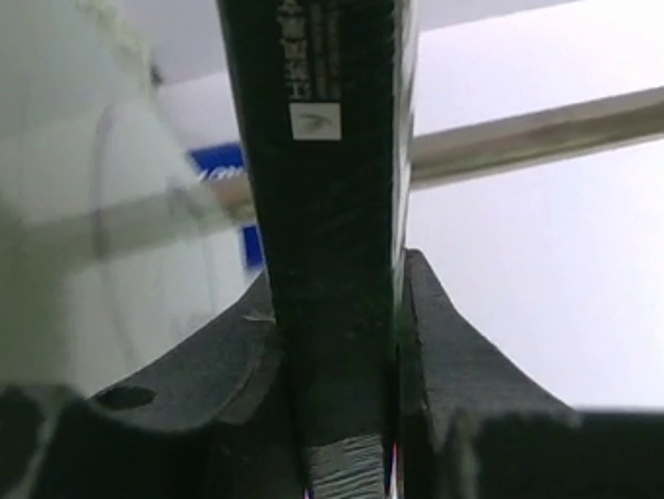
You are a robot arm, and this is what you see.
> i need the depth for the point at (26, 214)
I need it in centimetres.
16.2
> Tell me the distance from the camera to the point at (589, 377). I need it in centimetres.
61.9
> If I'm looking through this camera, how far away is the point at (197, 365), in centimetres?
8.8
> Estimate how far from the lens the point at (474, 6) is. I need it in centimetres.
65.5
